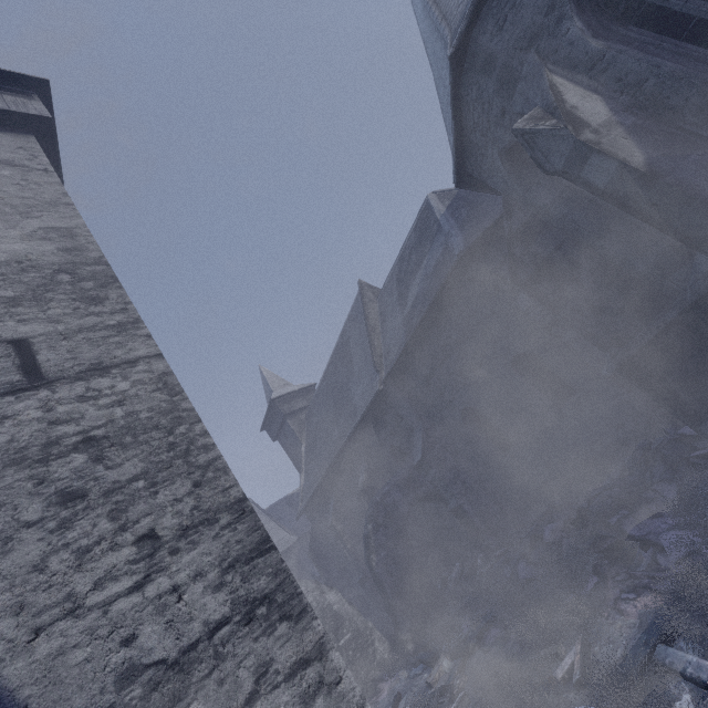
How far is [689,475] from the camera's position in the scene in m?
6.05

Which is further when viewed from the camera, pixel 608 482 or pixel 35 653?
pixel 608 482

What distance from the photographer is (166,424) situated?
4.31m

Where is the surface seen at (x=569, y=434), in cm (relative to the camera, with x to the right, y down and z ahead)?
(636, 237, 1047)

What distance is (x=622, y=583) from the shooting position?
210 inches

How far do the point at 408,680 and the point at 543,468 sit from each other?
695cm

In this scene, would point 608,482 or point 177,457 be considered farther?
point 608,482

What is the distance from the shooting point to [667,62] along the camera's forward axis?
4387 millimetres

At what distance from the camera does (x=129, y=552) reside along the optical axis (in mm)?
3328

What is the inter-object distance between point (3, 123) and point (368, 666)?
16.2 m

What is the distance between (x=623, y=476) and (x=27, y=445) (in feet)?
34.9

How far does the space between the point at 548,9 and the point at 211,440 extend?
7.44 metres

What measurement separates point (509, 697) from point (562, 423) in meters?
7.50

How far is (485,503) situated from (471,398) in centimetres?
365

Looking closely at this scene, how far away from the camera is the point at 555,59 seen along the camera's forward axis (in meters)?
5.01

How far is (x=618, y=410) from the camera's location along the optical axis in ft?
30.9

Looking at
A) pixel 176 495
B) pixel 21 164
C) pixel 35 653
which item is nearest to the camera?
pixel 35 653

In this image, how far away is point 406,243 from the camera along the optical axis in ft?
55.2

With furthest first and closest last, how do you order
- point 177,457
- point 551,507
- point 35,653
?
point 551,507, point 177,457, point 35,653

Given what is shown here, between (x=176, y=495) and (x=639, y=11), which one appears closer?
(x=176, y=495)

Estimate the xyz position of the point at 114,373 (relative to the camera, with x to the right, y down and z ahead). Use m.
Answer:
(-3.07, 0.25, 4.54)

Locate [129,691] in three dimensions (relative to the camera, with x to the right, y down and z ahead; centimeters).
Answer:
(-173, 261, 274)

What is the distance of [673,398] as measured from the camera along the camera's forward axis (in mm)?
6094
